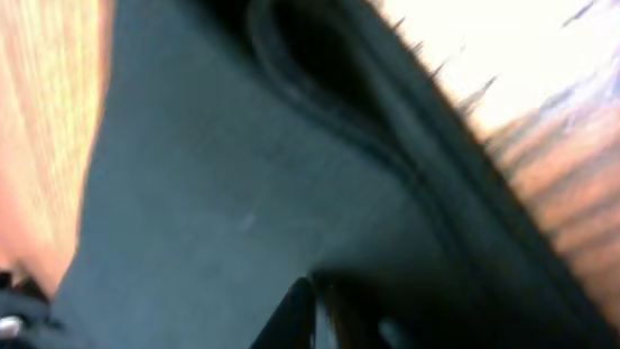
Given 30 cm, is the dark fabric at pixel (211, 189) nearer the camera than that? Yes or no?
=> Yes
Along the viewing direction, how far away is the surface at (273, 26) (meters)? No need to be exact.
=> About 0.08 m from the camera.
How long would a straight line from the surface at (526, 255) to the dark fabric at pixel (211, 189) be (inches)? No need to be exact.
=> Approximately 4 in.
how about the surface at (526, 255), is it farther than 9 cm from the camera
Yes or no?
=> No
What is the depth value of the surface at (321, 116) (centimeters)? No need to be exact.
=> 8 cm from the camera.
